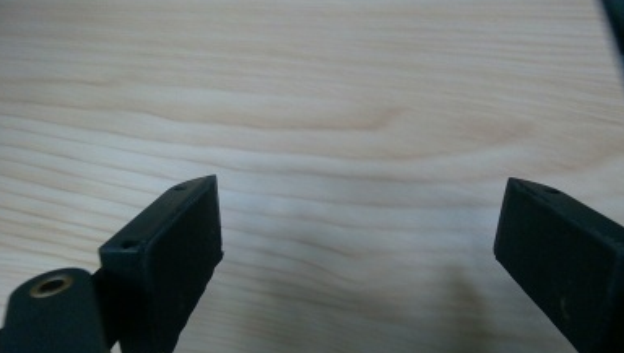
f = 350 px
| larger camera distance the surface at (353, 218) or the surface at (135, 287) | the surface at (353, 218) |
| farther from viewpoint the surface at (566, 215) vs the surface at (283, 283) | the surface at (283, 283) |
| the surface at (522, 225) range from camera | 3.3 inches |
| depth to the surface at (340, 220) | 4.9 inches |
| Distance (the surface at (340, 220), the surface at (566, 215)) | 2.7 inches |
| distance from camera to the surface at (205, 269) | 3.4 inches |
